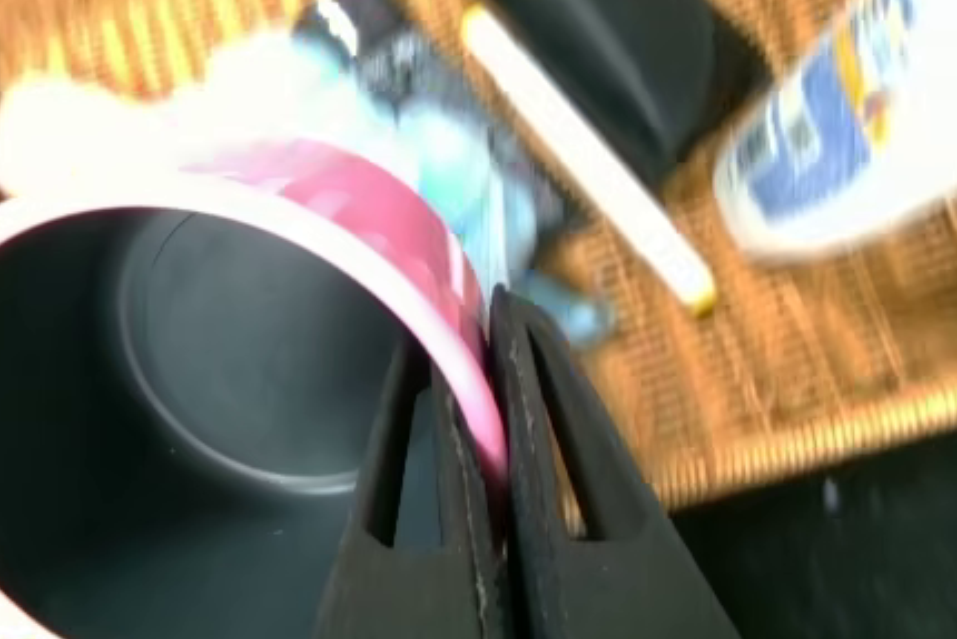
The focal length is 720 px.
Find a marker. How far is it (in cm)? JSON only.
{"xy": [617, 194], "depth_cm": 28.0}
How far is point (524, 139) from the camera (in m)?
0.298
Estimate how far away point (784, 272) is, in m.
0.281
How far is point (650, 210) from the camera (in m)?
0.278
